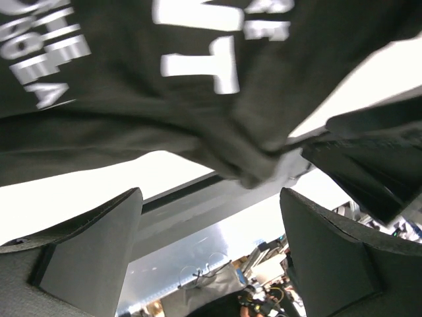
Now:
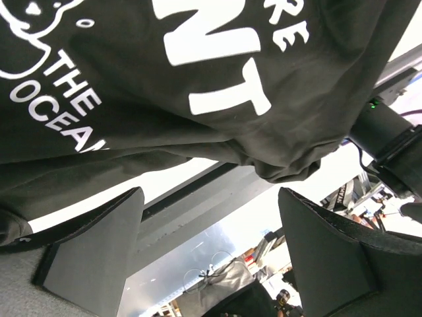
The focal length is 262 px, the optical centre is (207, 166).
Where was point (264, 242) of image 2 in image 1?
[256, 252]
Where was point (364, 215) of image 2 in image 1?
hidden
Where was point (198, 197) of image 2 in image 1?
[215, 193]
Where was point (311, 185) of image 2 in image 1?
hidden
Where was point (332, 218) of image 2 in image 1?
on the gripper
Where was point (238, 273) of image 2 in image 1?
[227, 279]
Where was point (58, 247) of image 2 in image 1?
on the gripper
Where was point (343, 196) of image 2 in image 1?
hidden
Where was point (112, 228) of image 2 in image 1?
on the gripper
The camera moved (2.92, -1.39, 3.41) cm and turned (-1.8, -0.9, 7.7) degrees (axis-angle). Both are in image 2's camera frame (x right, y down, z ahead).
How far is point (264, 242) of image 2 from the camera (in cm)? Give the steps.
In image 1: (256, 252)
Lens distortion: small
With the camera's turn undone = (256, 252) rotated by (1.8, 0.9, -7.7) degrees = (270, 236)
Disparity in x = 270 - 264 = 6 px, too small to triangulate
Depth by eye ≈ 78.3 cm
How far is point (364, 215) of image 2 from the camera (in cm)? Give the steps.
In image 1: hidden, so can't triangulate
Depth by eye ≈ 262.5 cm
